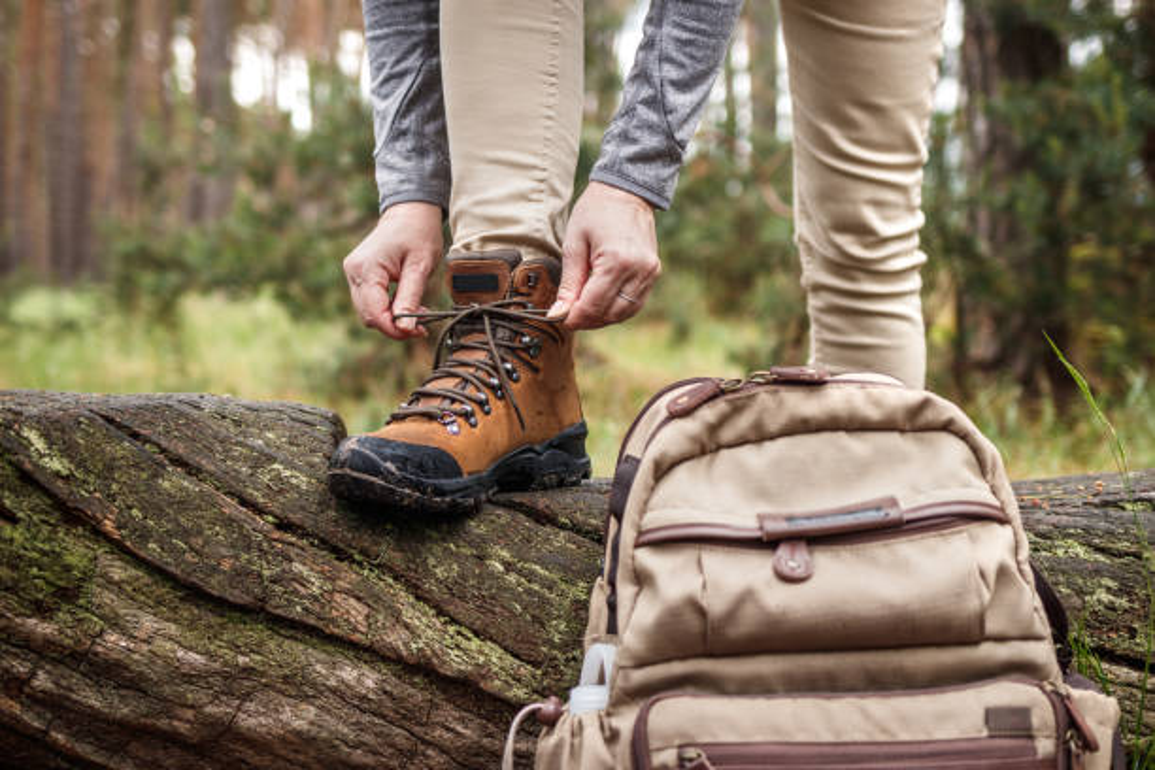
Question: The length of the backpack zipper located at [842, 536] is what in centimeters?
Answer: Around 24.8 centimeters long.

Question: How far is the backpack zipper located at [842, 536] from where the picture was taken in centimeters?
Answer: Approximately 80.0 centimeters.

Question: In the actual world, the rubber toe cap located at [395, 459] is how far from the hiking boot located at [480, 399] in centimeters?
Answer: My estimate is 11.5 centimeters.

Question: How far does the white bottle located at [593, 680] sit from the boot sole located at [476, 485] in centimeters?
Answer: Approximately 18.4 centimeters.

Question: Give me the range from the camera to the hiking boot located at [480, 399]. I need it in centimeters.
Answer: It's roughly 95.3 centimeters from the lens.

